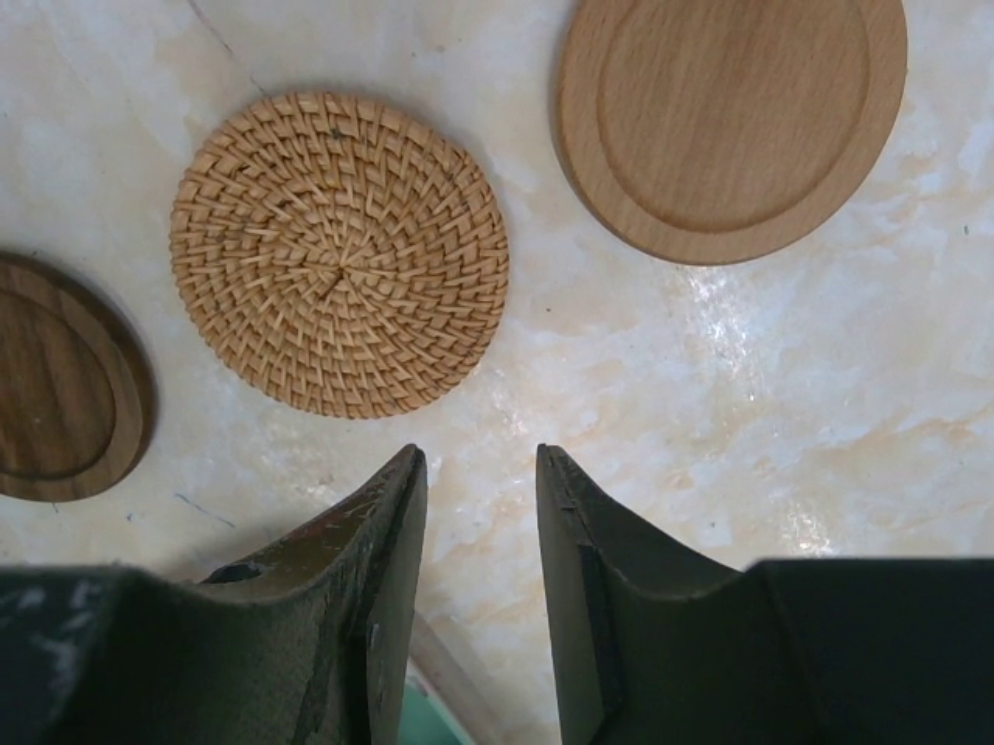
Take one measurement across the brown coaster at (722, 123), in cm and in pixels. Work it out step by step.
Physical size ≈ 8.9 cm
Edge pixels: (556, 131), (890, 131)
Size in the image = 890 − 556 = 334 px
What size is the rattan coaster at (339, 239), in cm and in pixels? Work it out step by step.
Physical size ≈ 9.8 cm
Edge pixels: (183, 178), (493, 333)
Size in the image = √((493 − 183)² + (333 − 178)²) = 347 px
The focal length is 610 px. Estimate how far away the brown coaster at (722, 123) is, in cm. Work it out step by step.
Distance from the camera = focal length × physical size ÷ size in the image = 610 × 8.9 ÷ 334 = 16.3 cm
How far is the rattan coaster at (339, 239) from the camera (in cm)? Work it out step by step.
Distance from the camera = focal length × physical size ÷ size in the image = 610 × 9.8 ÷ 347 = 17.2 cm
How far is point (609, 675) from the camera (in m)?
0.062
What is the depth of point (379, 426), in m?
0.206
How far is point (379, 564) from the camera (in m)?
0.088
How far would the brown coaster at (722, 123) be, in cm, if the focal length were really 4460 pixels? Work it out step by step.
Distance from the camera = focal length × physical size ÷ size in the image = 4460 × 8.9 ÷ 334 = 118.8 cm
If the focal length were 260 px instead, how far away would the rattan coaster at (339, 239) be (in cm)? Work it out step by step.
Distance from the camera = focal length × physical size ÷ size in the image = 260 × 9.8 ÷ 347 = 7.3 cm
